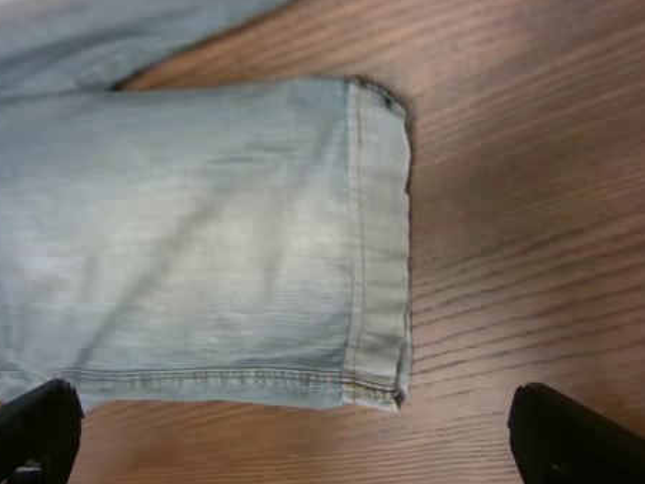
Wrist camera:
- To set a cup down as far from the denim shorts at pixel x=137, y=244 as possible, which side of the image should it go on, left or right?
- right
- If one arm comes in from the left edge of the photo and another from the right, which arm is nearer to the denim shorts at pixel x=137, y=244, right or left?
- left
